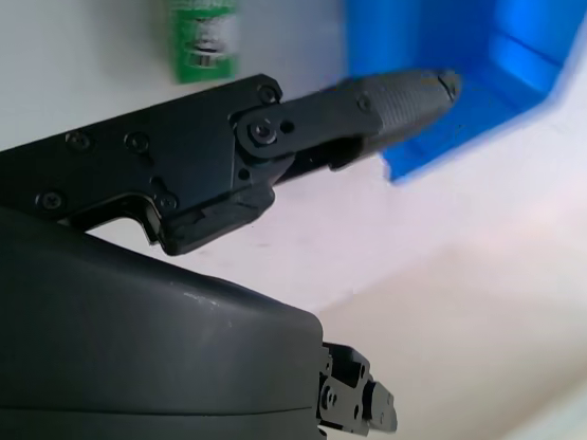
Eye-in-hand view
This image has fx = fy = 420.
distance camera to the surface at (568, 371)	0.65 meters
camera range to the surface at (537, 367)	0.66 meters
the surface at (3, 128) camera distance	0.23 meters
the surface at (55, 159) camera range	0.07 meters
